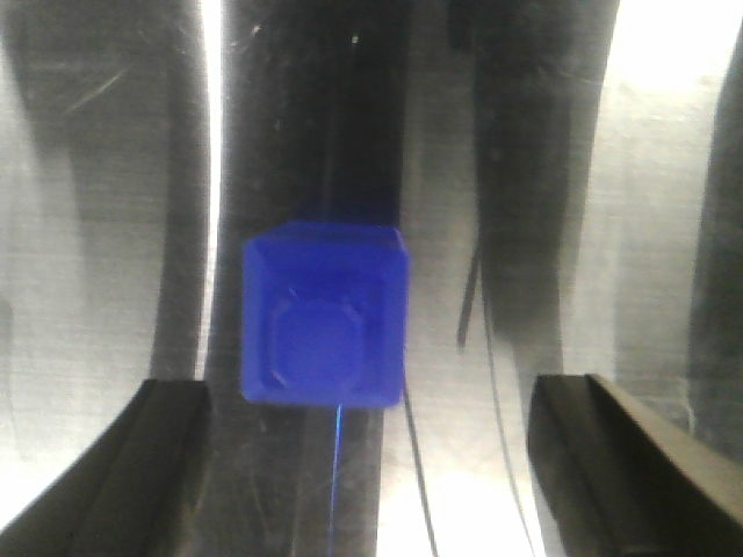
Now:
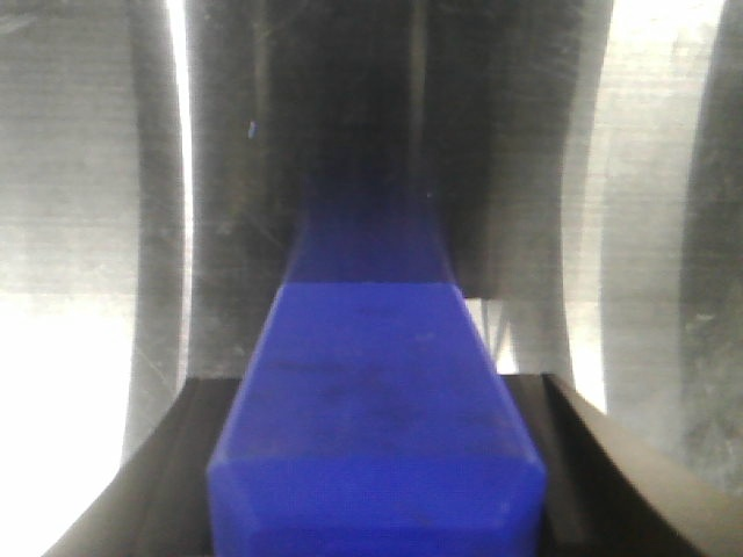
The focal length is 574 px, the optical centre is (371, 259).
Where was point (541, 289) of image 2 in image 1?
[450, 229]
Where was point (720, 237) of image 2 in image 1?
[561, 199]
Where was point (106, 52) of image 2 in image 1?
[196, 77]
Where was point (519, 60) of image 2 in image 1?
[432, 88]
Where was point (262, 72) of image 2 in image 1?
[283, 90]
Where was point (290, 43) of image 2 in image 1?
[300, 75]
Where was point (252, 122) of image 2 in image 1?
[276, 119]
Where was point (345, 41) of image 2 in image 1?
[331, 74]
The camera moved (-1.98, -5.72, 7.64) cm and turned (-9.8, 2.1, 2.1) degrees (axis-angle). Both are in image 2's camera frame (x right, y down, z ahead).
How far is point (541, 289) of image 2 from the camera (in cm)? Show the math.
In image 1: (450, 229)
Lens distortion: small
Corrected for the turn = (450, 229) rotated by (9.8, -2.1, -2.1) degrees = (427, 126)
Disparity in y = 126 - 289 = -163 px
Pixels from centre = 126 - 259 = -133 px
Depth = (focal length * move down - pixels from centre * move ahead) / disparity = (574 * (-5.72) - (-133) * 7.64) / (-163) = (-3283.28 - (-1016.12)) / (-163) = -2267.16 / (-163) = 13.9 cm
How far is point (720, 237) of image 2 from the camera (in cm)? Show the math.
In image 1: (561, 199)
Lens distortion: small
Corrected for the turn = (561, 199) rotated by (9.8, -2.1, -2.1) degrees = (540, 91)
Disparity in x = 540 - 720 = -180 px
Pixels from centre = 540 - 371 = 169 px
Depth = (focal length * move right - pixels from centre * move ahead) / disparity = (574 * (-1.98) - 169 * 7.64) / (-180) = (-1136.52 - 1291.16) / (-180) = -2427.68 / (-180) = 13.5 cm
